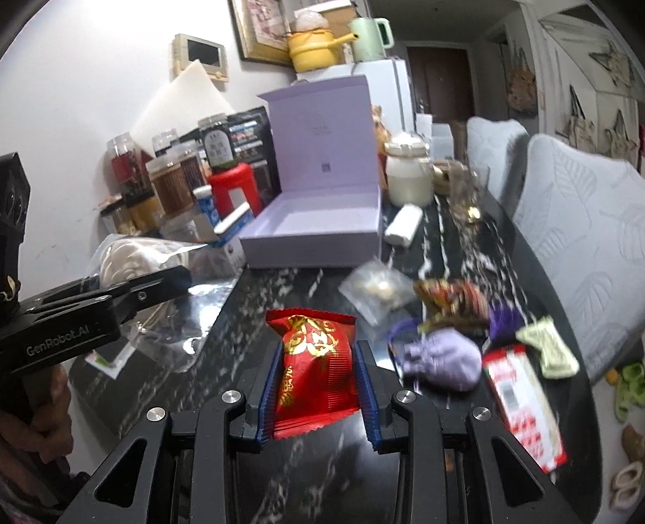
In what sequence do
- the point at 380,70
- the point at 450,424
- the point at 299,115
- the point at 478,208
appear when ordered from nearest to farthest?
the point at 450,424 → the point at 478,208 → the point at 299,115 → the point at 380,70

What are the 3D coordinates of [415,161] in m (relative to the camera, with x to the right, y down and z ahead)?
(0.180, -0.198, 0.454)

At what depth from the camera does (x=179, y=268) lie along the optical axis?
0.444ft

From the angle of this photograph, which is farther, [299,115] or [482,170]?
[299,115]

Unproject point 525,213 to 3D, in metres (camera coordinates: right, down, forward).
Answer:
(0.432, -0.111, 0.418)

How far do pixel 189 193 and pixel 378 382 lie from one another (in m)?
0.418

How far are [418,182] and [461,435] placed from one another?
1.619ft

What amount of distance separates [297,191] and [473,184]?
1.227 feet

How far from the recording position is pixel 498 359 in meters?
0.195

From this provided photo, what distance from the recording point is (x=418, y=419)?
61 mm

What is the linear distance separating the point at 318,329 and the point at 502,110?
350.0 cm

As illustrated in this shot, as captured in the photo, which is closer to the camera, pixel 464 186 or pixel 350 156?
pixel 464 186

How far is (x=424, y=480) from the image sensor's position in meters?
0.039

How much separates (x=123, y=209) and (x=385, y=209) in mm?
541

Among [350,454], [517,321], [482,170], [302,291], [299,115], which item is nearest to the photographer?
[350,454]

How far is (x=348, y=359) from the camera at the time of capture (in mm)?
107

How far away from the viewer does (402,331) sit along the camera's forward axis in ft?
0.868

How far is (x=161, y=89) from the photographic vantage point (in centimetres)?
44.8

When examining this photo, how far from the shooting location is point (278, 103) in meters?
0.485

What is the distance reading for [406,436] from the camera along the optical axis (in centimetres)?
5.9

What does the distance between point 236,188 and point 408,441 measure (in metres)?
0.476

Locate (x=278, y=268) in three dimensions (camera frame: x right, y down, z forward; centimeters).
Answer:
(-7.2, 1.0, 41.4)

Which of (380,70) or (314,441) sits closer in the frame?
(314,441)
